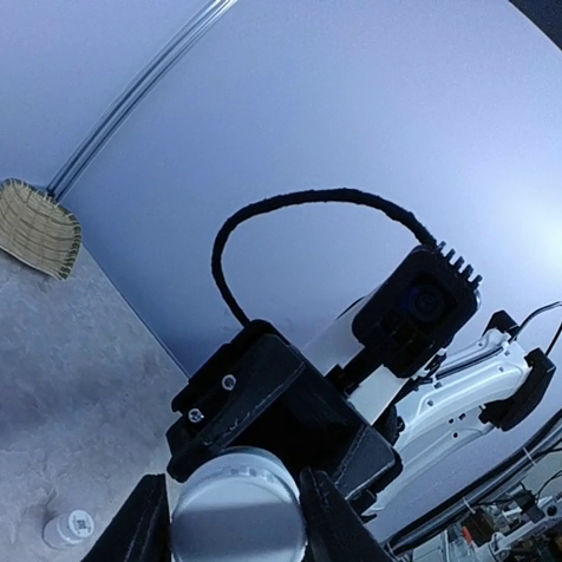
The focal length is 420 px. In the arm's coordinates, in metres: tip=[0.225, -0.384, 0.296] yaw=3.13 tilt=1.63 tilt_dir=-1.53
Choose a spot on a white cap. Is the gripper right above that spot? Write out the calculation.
White cap: pixel (239, 516)
Where the gripper would land: (233, 490)
Offset right in the picture ≈ -0.004 m
Offset up in the picture ≈ -0.013 m
Picture right, in the arm's axes = (cos(yaw), sin(yaw)) = (cos(3.13), sin(3.13)) = (-1.000, 0.012)
Picture up, in the arm's axes = (-sin(yaw), cos(yaw)) = (-0.012, -1.000)
Move = offset right × picture right + offset up × picture up = -0.004 × (-1.000, 0.012) + (-0.013) × (-0.012, -1.000) = (0.004, 0.013) m
New position = tip + move = (0.225, -0.384) + (0.004, 0.013) = (0.229, -0.371) m
Length of the move = √(0.004² + 0.013²) = 0.014 m
Lined up (within 0.02 m)? 0.014 < 0.02, so yes
